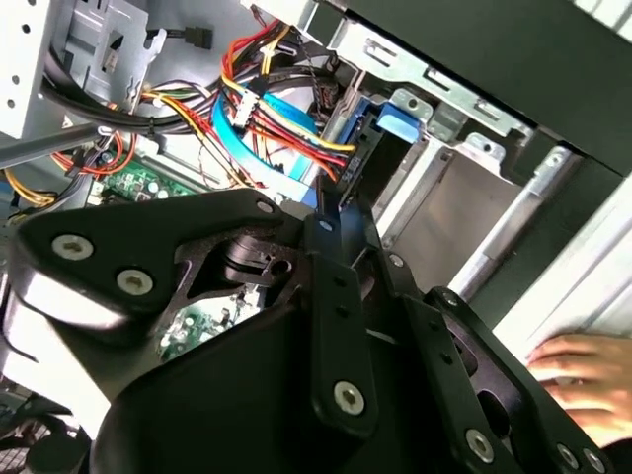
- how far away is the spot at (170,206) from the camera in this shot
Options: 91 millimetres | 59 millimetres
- 91 millimetres
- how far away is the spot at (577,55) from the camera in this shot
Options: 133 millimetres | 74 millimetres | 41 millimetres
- 133 millimetres
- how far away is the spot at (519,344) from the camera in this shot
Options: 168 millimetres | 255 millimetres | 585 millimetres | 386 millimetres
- 386 millimetres
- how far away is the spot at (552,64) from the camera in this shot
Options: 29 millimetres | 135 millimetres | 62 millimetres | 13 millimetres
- 135 millimetres
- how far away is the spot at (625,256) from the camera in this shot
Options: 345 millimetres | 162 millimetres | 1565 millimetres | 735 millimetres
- 345 millimetres
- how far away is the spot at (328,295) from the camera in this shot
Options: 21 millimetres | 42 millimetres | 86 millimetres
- 86 millimetres
